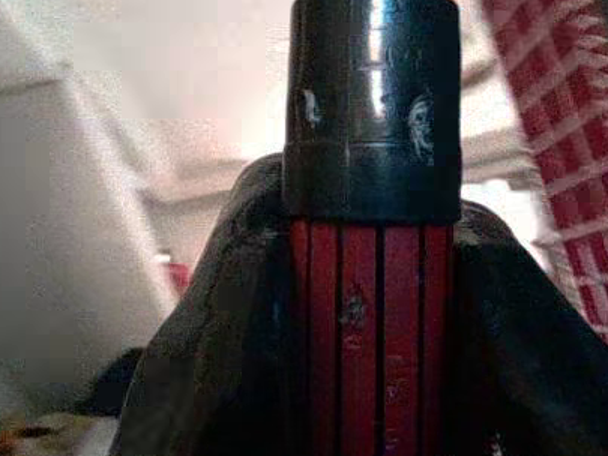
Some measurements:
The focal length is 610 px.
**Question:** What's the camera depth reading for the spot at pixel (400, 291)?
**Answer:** 2.7 inches

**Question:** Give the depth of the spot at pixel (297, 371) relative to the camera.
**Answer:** 2.8 inches

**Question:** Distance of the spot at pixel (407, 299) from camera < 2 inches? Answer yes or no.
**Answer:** no

